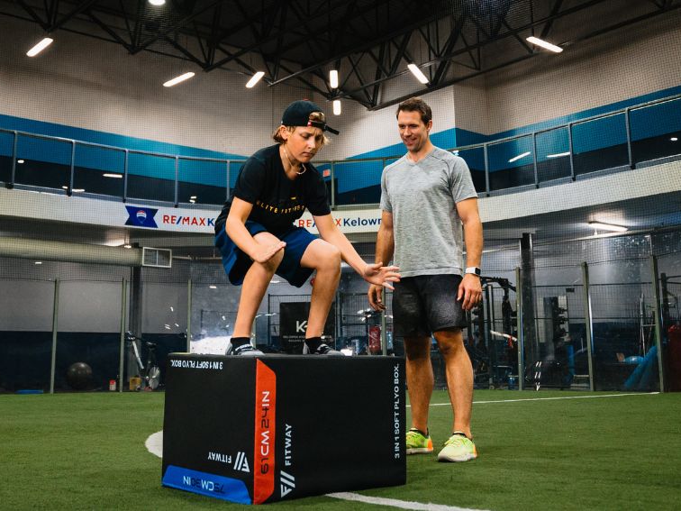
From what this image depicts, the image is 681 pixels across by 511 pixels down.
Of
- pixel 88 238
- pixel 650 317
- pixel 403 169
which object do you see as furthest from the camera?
pixel 88 238

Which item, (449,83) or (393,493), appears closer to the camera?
(393,493)

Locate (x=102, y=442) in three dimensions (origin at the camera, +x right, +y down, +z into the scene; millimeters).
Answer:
(-1242, 977, 3546)

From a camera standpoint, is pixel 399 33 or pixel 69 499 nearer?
pixel 69 499

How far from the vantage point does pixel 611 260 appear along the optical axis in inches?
417

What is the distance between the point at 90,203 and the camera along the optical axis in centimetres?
1203

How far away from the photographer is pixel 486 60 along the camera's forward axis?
54.1 feet

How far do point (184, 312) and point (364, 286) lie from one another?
3955mm

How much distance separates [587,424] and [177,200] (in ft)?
31.9

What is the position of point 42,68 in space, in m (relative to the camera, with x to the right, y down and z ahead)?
(-6.64, -4.16, 15.09)

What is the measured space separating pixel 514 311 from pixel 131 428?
28.9 ft

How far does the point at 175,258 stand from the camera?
45.7ft

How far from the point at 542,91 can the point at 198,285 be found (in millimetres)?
8640

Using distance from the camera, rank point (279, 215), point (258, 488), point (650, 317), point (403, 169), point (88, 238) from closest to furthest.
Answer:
point (258, 488)
point (279, 215)
point (403, 169)
point (650, 317)
point (88, 238)

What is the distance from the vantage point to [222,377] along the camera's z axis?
2098 mm

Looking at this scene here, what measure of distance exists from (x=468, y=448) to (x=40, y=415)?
170 inches

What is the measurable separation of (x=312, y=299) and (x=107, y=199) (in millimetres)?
10249

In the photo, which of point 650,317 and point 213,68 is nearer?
point 650,317

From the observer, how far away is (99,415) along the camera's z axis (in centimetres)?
572

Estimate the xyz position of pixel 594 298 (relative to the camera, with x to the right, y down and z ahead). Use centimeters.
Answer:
(392, 67, 1099)

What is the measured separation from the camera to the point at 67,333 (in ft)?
42.3

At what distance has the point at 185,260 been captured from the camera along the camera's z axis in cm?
1409

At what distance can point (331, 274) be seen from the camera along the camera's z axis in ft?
9.09
